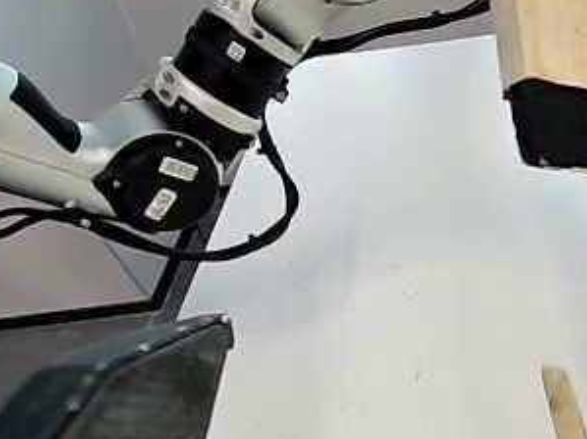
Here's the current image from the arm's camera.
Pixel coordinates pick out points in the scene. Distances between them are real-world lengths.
How far would I have to move to get from the point at (55, 183) to the point at (366, 261) in a straight line? Tell me briefly. 26.2 cm
What distance is there between the point at (293, 414) and the point at (444, 402)? Tell me briefly. Approximately 10.8 cm.
How far is the point at (126, 112) from me, looking through this camera? Answer in a sentence. It's roughly 38.8 cm from the lens.
Is the point at (366, 261) nearer to the point the photo was taken from than the point at (146, 412)? True or false? false
Camera-to-point at (444, 402) range? Tell me briefly. Approximately 38.4 cm.
